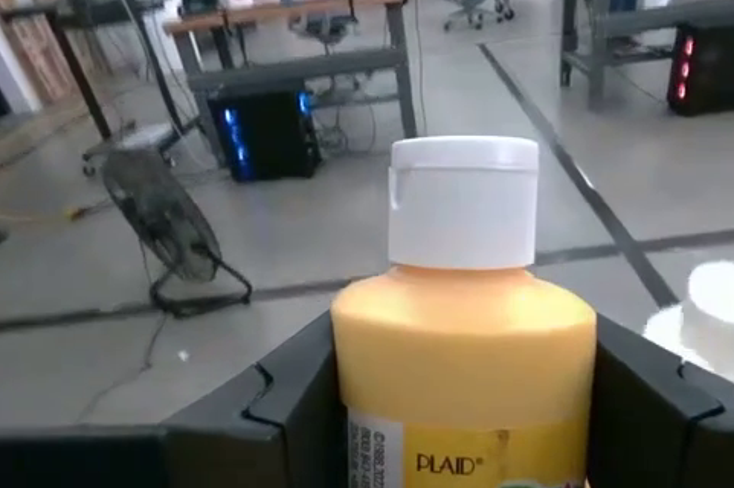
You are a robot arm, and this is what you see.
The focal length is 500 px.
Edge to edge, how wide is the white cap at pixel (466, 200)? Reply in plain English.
Probably around 0.025 m.
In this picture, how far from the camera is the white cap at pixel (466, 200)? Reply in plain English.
Approximately 0.080 m.
